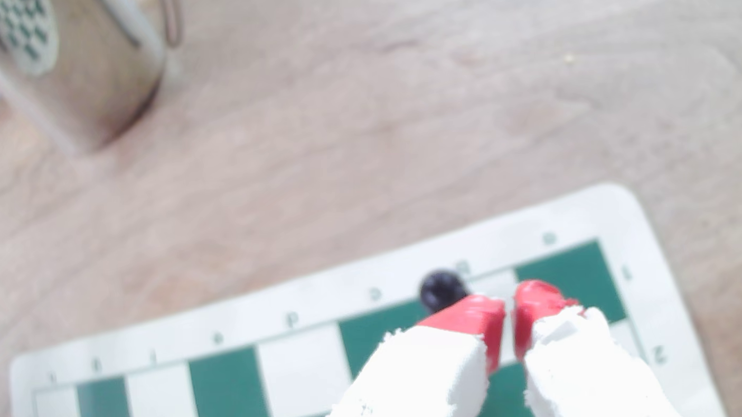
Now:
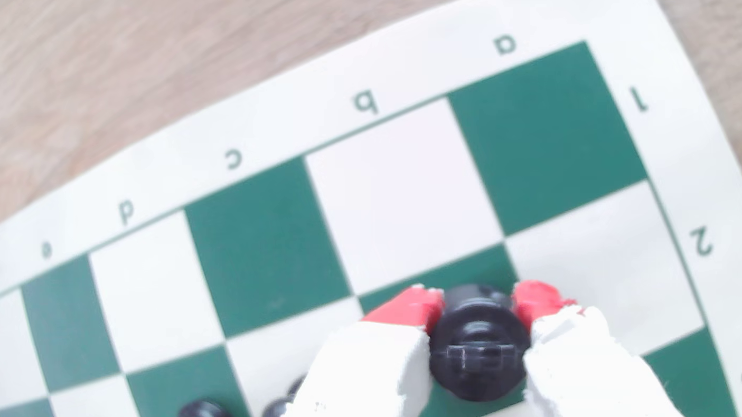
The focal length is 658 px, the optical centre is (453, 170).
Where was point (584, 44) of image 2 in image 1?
[596, 239]
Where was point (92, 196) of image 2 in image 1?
[264, 306]
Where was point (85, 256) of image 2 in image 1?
[253, 345]
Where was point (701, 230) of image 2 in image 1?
[659, 348]
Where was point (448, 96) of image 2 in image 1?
[512, 268]
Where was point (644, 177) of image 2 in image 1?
[626, 317]
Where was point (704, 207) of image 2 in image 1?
[662, 335]
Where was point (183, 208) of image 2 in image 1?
[336, 321]
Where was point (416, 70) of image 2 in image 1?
[495, 251]
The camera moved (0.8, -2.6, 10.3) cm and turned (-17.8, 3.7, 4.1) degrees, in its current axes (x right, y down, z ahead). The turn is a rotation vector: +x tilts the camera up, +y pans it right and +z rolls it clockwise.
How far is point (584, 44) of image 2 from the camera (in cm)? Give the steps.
Match in image 1: (596, 239)
Lens distortion: small
Corrected for the turn = (596, 239) rotated by (17.8, -3.7, -4.1) degrees = (551, 24)
Shift in x = 551 − 584 = -33 px
Pixels from centre = 551 − 453 = 98 px
Depth = (focal length × move right − pixels from centre × move ahead) ÷ shift = (658 × 0.8 − 98 × 10.3) ÷ (-33) = (526.4 − 1009.4) ÷ (-33) = -483 ÷ (-33) = 14.6 cm
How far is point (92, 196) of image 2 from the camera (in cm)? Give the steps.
Match in image 1: (264, 306)
Lens distortion: too large to triangulate
Depth ≈ 16.3 cm
